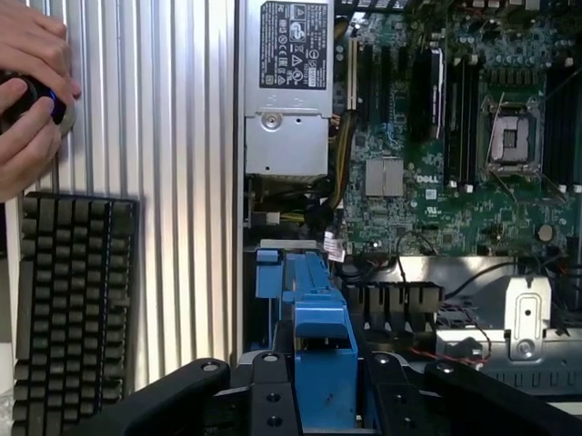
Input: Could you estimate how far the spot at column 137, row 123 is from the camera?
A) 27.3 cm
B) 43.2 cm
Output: B
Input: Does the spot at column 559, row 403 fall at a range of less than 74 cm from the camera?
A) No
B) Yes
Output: B
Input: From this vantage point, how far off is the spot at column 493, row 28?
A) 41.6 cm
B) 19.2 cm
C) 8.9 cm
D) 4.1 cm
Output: A
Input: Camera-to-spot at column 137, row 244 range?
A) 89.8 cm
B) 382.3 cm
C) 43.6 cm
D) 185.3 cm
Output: C
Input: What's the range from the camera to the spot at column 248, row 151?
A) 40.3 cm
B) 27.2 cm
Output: B
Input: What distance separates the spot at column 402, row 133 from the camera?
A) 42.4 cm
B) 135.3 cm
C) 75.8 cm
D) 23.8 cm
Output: A
